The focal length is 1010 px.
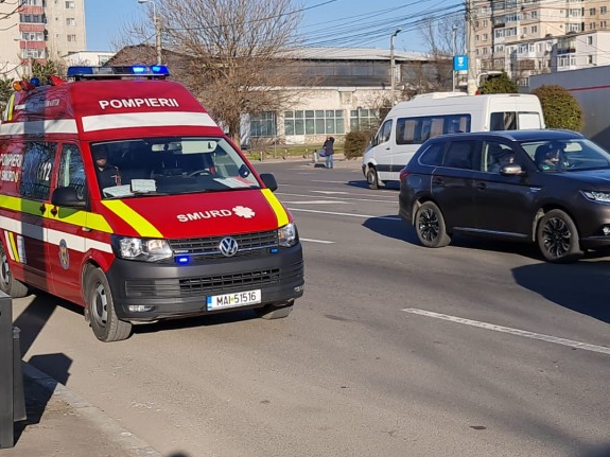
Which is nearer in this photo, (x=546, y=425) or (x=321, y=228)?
(x=546, y=425)

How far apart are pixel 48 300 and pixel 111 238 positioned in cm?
330

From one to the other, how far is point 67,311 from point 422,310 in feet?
12.9

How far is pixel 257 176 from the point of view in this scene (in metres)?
10.3

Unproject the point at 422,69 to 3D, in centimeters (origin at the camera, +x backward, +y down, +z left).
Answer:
(-7971, -1253, -927)

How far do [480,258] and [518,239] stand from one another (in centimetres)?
64

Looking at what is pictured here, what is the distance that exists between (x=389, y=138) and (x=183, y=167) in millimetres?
19400

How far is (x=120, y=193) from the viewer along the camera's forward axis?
31.4 feet

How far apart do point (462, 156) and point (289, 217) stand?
6.24 metres

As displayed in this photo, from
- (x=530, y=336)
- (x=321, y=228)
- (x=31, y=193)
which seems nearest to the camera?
(x=530, y=336)

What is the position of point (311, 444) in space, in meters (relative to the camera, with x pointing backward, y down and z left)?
(-6.35, 1.36, -0.04)

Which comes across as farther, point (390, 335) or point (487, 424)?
point (390, 335)

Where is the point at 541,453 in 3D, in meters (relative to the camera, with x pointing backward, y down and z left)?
(-6.03, 1.34, -1.41)

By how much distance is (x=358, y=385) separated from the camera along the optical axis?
25.4 feet

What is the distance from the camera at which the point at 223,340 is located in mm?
9503

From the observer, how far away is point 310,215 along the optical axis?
21.8 metres

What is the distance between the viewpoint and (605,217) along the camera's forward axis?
510 inches

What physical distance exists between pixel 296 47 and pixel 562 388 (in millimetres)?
57130

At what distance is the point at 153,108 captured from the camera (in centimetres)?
1041

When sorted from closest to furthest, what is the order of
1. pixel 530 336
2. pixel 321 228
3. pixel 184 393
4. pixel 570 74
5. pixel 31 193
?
1. pixel 184 393
2. pixel 530 336
3. pixel 31 193
4. pixel 321 228
5. pixel 570 74

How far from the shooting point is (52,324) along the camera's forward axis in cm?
1053

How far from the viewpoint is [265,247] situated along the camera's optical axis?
30.5ft

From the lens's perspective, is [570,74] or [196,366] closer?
[196,366]
